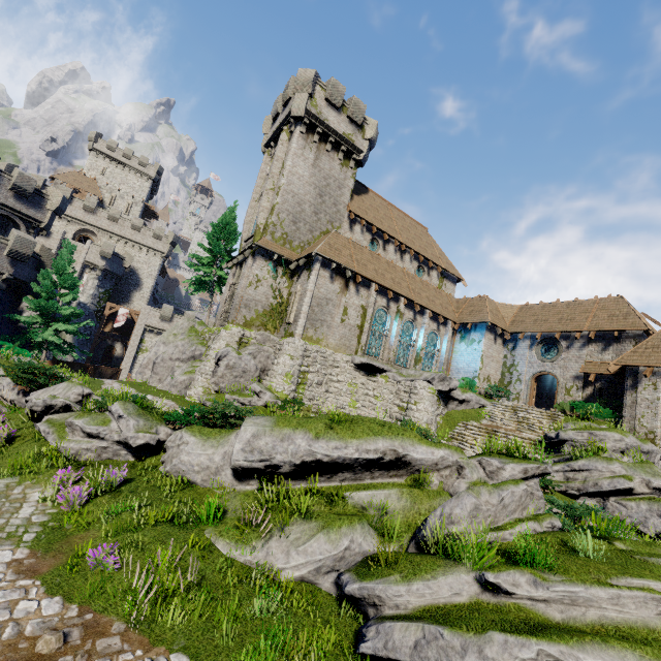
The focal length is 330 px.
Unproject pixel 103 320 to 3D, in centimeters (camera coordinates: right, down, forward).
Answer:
(-2952, -128, 4303)

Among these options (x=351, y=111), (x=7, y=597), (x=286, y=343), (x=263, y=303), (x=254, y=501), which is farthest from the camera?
(x=351, y=111)

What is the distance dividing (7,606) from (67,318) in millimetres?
25610

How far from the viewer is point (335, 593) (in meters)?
7.59

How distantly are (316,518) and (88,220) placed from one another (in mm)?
54752

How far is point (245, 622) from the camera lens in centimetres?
618

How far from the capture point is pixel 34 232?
3047cm

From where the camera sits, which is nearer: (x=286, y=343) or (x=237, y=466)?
(x=237, y=466)

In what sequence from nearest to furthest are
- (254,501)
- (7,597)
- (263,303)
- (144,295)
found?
1. (7,597)
2. (254,501)
3. (263,303)
4. (144,295)

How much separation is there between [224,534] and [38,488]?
5516 mm

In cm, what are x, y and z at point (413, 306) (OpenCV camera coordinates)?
(675, -197, 2681)

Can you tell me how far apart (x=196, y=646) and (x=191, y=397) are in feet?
49.4

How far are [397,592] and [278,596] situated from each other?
8.69 feet

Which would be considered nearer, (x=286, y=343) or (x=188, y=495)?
(x=188, y=495)

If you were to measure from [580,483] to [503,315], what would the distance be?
18.7 metres

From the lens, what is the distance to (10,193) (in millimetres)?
28375

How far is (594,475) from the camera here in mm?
13219

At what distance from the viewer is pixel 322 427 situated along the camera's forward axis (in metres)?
10.3

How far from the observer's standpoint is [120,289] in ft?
160

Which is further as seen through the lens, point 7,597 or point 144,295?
point 144,295

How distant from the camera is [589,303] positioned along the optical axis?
2533cm

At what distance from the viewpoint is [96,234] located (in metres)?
47.6

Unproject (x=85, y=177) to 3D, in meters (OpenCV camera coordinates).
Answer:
(-41.68, -26.06, 56.16)
